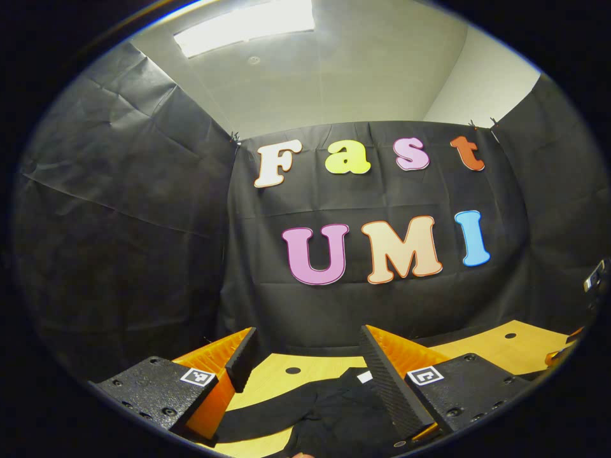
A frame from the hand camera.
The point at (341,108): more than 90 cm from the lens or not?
yes
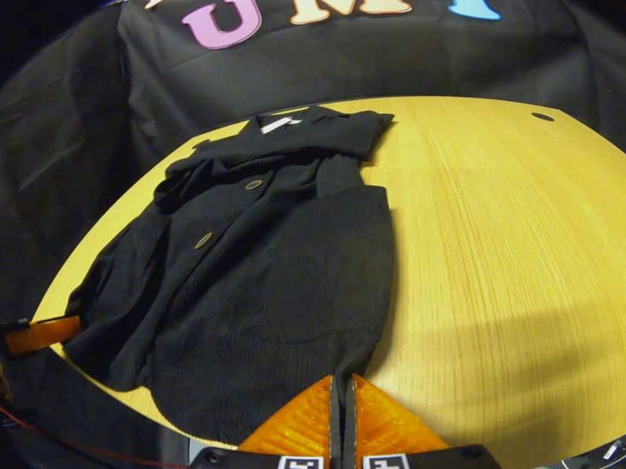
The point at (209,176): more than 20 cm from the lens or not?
yes
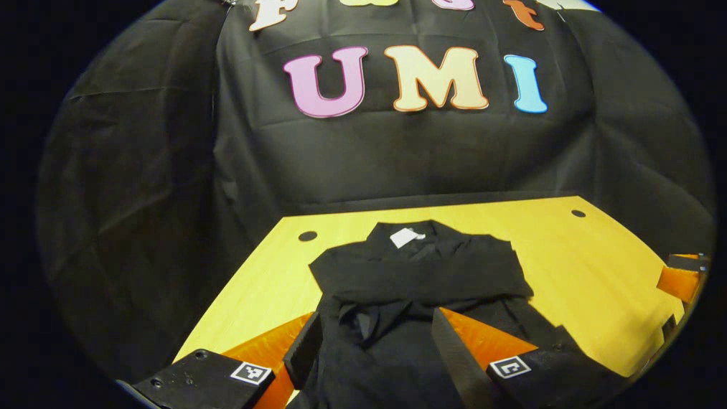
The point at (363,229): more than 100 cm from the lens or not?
no
